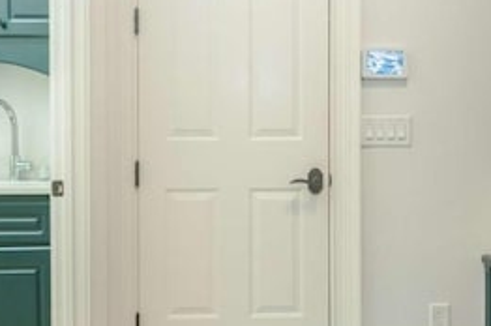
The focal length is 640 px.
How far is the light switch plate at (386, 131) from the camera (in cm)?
261.7
